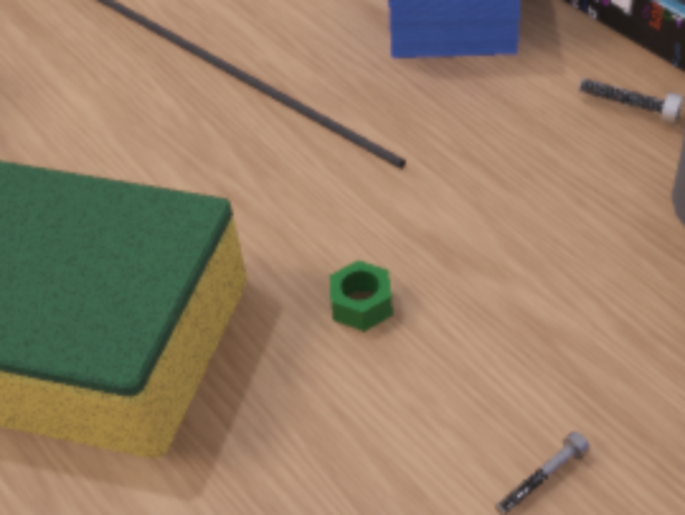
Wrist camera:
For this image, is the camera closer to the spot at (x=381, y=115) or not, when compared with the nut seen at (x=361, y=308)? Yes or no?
No
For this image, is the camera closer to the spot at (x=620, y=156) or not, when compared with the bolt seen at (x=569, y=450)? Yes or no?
No
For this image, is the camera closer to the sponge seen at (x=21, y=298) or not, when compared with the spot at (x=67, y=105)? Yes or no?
Yes
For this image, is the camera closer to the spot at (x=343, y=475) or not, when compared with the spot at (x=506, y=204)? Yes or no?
Yes
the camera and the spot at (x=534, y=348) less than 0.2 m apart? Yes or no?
No
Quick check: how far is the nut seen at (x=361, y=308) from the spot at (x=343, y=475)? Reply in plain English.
Close to 0.054 m.
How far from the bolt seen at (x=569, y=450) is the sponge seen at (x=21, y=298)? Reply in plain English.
~0.160 m
